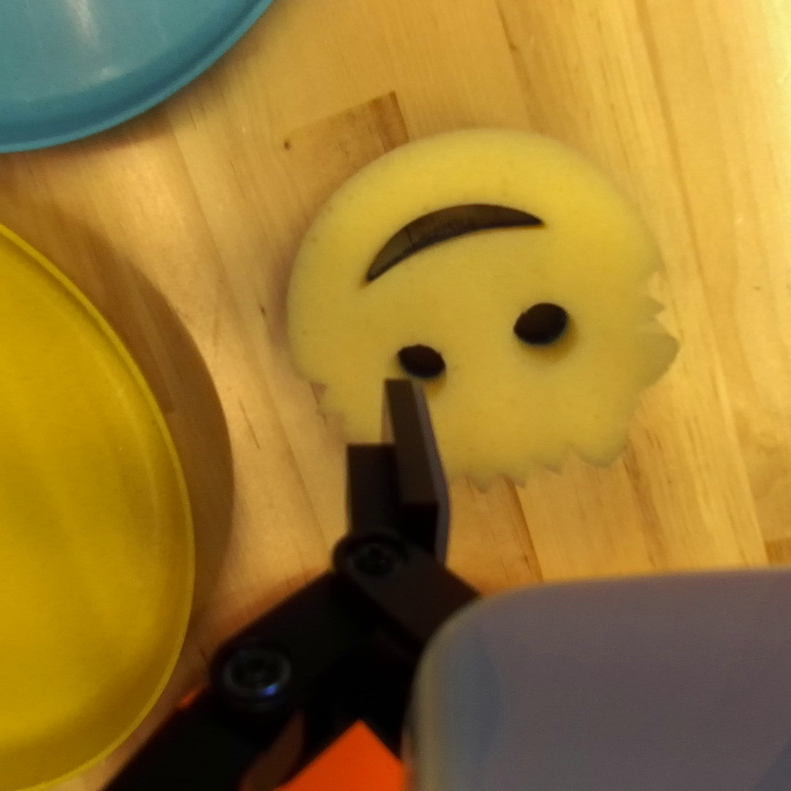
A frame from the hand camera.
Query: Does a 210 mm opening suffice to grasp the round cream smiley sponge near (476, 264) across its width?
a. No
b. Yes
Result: b
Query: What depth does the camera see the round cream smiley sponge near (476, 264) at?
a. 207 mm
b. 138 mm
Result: a
